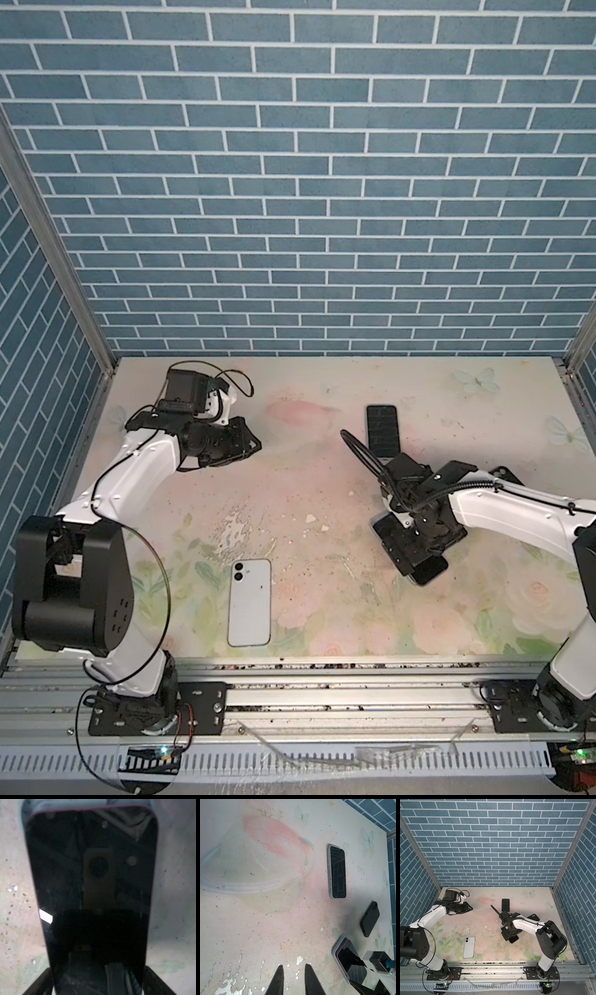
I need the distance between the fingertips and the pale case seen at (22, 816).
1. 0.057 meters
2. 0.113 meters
2
